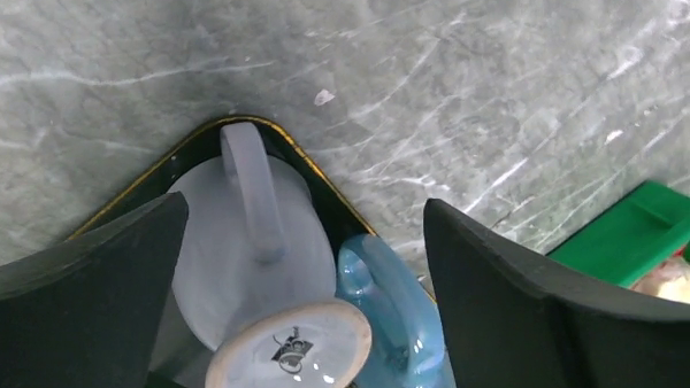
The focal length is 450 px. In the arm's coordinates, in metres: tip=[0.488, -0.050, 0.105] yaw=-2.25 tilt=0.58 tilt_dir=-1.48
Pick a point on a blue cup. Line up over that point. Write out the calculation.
Blue cup: at (405, 383)
Where the gripper would land: (258, 143)
Gap right in the picture ≈ 0.048 m
Gap up in the picture ≈ -0.113 m
Picture right, in the arm's axes = (cos(yaw), sin(yaw)) = (cos(-2.25), sin(-2.25)) = (-0.628, -0.778)
Picture up, in the arm's axes = (-sin(yaw), cos(yaw)) = (0.778, -0.628)
Move = gap right × picture right + gap up × picture up = 0.048 × (-0.628, -0.778) + (-0.113) × (0.778, -0.628) = (-0.118, 0.034) m
Goal = tip + move = (0.488, -0.050) + (-0.118, 0.034) = (0.370, -0.016) m
Length of the move = √((-0.118)² + 0.034²) = 0.123 m
Already lined up (within 0.02 m)? 0.123 ≥ 0.02, so no
